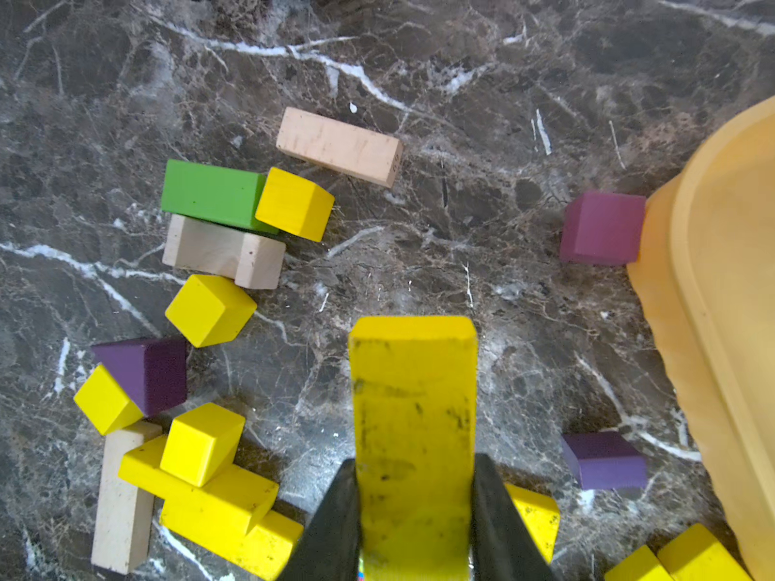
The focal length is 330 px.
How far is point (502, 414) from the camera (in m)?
0.196
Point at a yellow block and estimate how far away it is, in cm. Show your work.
Pixel: (412, 356)
Opposite edges: (356, 448), (474, 448)
Apparent size = 474 − 356 = 118 px
Physical size ≈ 2.8 cm
Depth = focal length × physical size ÷ apparent size = 330 × 2.8 ÷ 118 = 7.8 cm
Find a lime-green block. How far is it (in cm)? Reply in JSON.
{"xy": [205, 192], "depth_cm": 19.2}
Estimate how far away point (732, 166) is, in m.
0.174
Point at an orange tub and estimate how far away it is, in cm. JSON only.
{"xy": [757, 269], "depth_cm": 17.4}
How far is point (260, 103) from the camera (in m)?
0.219
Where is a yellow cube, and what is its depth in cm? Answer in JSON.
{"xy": [296, 204], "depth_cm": 18.4}
